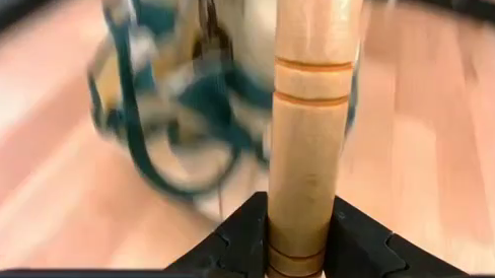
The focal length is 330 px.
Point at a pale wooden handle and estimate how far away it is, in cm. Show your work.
Position in the image: (308, 94)
Edges: (271, 139), (343, 145)
Apparent size = sqrt((343 - 271)^2 + (145 - 139)^2) = 72 px
Real size: about 1.7 cm
Distance = focal length * real size / apparent size = 330 * 1.7 / 72 = 7.8 cm
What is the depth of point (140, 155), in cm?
19.6
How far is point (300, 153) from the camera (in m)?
0.077
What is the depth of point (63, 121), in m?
0.292
